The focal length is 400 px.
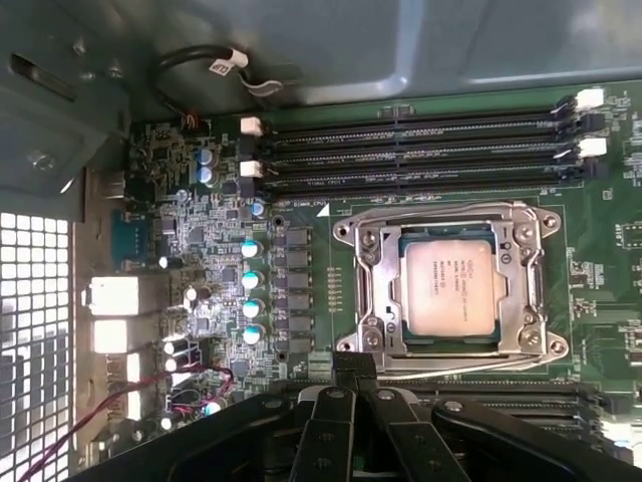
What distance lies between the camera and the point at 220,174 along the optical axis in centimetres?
20.1

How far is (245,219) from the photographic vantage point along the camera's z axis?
0.198 meters

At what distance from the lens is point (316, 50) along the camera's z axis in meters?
0.154

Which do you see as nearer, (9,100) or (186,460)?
(186,460)

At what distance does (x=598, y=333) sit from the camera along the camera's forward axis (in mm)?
173

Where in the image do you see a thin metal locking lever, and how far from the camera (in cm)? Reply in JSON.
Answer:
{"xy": [461, 371], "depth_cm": 17.9}

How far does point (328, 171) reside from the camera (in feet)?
0.629

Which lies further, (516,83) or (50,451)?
(516,83)

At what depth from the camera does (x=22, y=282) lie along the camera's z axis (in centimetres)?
14.9

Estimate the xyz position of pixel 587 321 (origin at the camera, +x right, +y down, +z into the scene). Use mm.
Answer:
(118, 34, 174)

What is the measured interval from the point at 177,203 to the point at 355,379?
5.06 inches

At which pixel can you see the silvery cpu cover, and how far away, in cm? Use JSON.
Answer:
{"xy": [374, 290], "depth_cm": 18.3}

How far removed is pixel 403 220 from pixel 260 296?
7.8 cm

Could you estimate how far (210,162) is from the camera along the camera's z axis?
195 mm

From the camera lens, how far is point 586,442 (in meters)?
0.167

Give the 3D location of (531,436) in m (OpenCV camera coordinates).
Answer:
(0.048, 0.044, 0.090)

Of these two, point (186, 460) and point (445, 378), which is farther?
point (445, 378)

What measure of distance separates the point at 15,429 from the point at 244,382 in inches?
3.54

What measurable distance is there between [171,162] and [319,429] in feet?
0.530

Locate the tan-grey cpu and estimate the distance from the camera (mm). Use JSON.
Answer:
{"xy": [452, 285], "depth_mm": 175}
